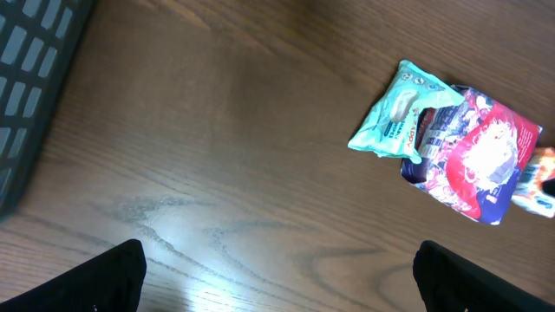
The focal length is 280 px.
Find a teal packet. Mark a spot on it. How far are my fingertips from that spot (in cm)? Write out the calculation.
Where the fingertips would meet: pixel (276, 256), depth ≈ 9.5 cm
Teal packet: pixel (419, 92), depth ≈ 31.7 cm
Forward = object depth - fingertip depth = 31.7 - 9.5 = 22.2 cm
Right of the fingertips ≈ 15.9 cm
Down from the fingertips ≈ -10.7 cm
Distance = sqrt(forward^2 + right^2 + down^2) = sqrt(22.2^2 + 15.9^2 + (-10.7)^2) = 29.3 cm
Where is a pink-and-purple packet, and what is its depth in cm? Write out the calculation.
Location: (477, 139)
Edges: (445, 204), (496, 102)
Size in the image = sqrt((496 - 445)^2 + (204 - 102)^2) = 114 px
True size ≈ 13.0 cm
Distance from the camera = focal length * true size / size in the image = 280 * 13.0 / 114 = 31.9 cm
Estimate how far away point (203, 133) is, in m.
0.312
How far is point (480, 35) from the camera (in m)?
0.376
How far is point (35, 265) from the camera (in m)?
0.284
